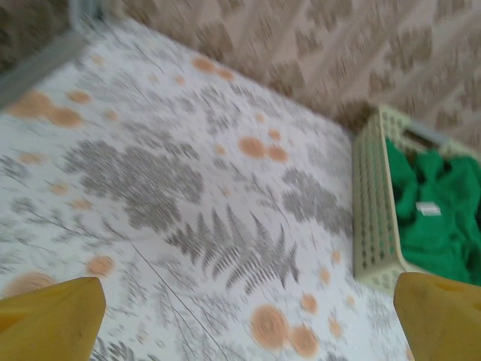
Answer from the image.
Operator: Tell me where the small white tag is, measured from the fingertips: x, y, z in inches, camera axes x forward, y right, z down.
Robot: (10.4, 9.0, 0.1)
